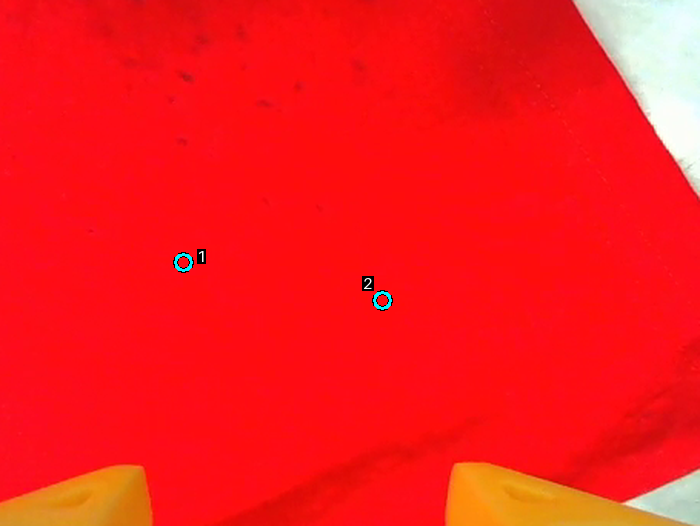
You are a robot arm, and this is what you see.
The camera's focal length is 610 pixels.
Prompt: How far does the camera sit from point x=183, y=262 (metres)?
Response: 0.163

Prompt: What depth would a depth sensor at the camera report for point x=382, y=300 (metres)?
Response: 0.165

